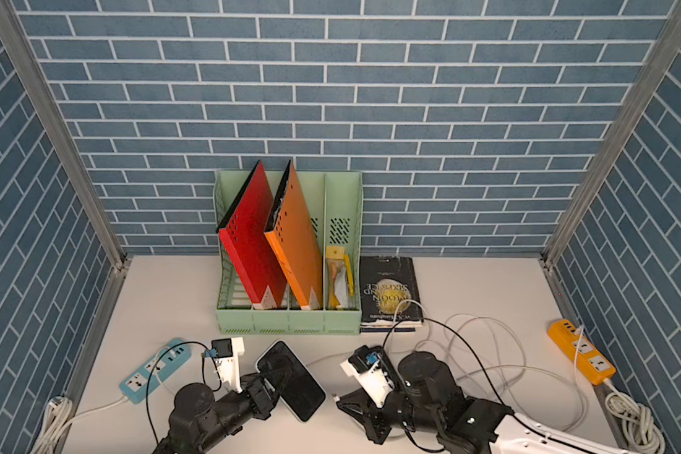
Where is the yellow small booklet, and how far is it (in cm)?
(341, 272), 114.8 cm
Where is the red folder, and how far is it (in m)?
(242, 229), 0.885 m
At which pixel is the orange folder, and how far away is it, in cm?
(289, 231), 89.2 cm
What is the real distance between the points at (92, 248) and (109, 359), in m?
0.30
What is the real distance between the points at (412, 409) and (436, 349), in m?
0.39
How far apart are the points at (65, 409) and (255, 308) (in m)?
0.45
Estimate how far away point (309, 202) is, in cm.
109.5
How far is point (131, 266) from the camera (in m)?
1.22
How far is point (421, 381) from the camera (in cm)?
62.2
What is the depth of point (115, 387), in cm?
97.4
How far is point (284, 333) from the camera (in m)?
1.06
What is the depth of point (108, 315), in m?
1.13
